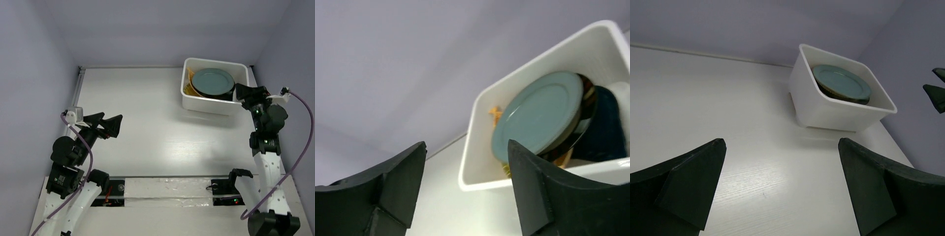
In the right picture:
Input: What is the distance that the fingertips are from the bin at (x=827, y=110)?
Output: 43.0 cm
